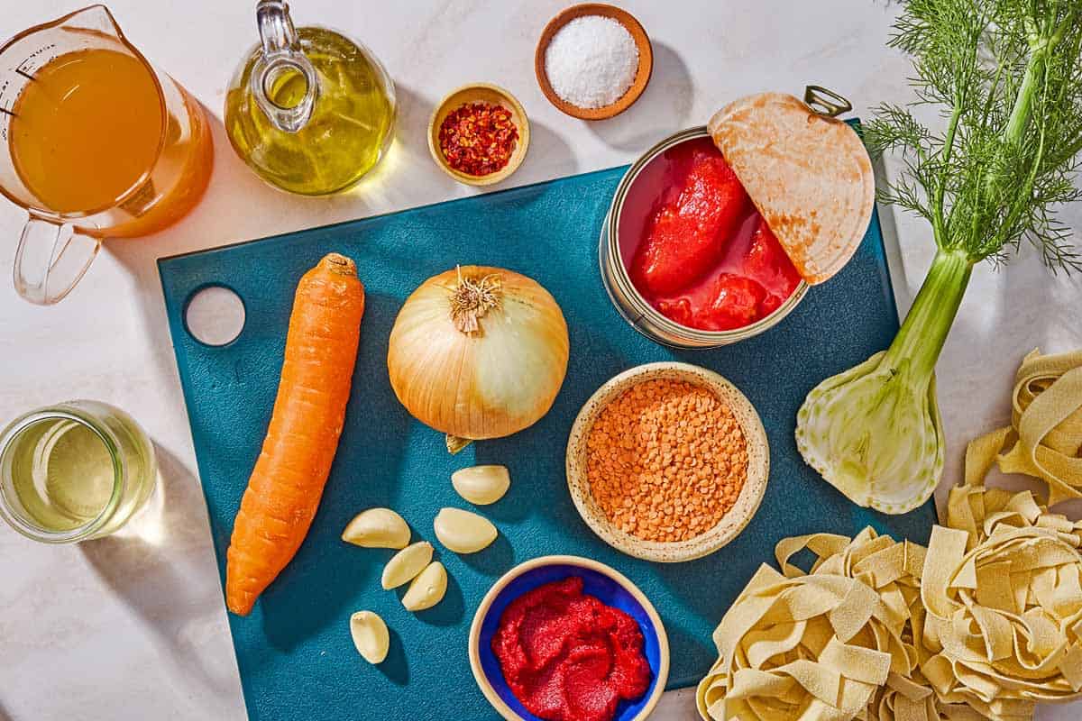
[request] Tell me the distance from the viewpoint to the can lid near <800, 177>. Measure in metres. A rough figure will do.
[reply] 0.64 metres
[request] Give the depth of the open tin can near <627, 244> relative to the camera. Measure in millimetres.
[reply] 663 millimetres
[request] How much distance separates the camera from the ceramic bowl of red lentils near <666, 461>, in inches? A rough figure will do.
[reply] 27 inches
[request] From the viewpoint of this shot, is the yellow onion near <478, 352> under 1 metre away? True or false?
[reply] True
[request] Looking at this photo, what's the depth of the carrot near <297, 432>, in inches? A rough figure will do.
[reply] 27 inches
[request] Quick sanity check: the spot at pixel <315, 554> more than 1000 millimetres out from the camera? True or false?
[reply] False
